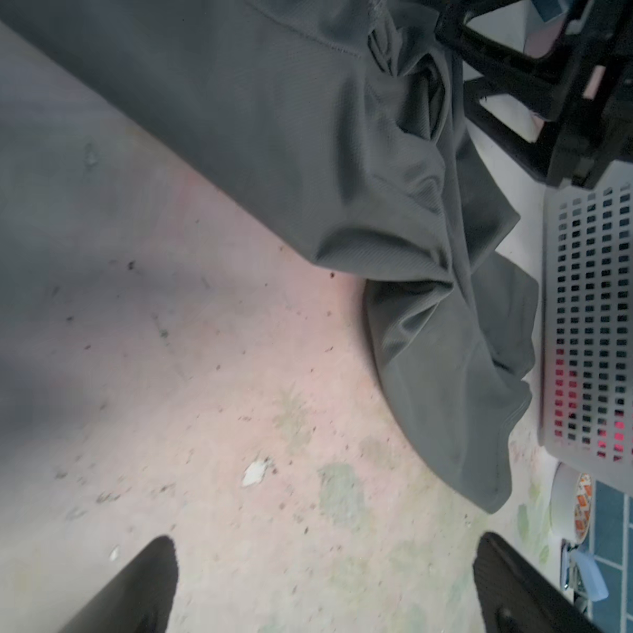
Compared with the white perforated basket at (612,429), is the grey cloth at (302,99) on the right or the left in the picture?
left
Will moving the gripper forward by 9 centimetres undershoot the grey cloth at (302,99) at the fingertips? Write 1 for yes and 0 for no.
1
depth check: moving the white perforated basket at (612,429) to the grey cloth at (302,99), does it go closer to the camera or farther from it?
closer
